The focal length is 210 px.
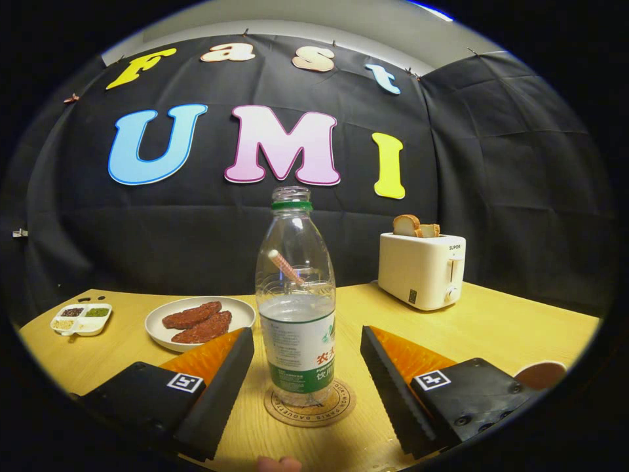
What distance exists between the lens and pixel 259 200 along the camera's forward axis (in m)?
0.539

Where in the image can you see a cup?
(541,375)

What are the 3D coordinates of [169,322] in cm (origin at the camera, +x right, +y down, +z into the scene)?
(-25.1, 16.9, 27.9)

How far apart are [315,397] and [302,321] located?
0.311 feet

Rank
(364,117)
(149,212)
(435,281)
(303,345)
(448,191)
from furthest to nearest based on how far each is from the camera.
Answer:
(448,191), (364,117), (149,212), (435,281), (303,345)

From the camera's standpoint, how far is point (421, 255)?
1.221 ft

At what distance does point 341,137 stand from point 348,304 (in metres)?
0.578

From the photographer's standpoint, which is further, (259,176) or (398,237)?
(259,176)

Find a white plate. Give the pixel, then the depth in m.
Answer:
[159, 321], 0.280 m

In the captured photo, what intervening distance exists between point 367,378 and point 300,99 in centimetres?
82.3

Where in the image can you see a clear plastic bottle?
(297, 295)

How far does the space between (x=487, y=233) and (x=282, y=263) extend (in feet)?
3.235

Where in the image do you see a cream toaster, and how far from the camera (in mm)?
(421, 269), 372 mm

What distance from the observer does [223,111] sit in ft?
1.599

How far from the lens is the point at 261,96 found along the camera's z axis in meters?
0.533

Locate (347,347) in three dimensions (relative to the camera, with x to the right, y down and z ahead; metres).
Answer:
(0.048, 0.180, 0.264)

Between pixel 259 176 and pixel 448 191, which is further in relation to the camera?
pixel 448 191

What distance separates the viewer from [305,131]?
585 millimetres

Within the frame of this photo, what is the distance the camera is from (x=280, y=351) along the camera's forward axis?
0.428 ft

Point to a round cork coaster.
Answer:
(312,412)

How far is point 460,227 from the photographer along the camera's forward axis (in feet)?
2.729

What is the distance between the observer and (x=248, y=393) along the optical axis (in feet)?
0.513
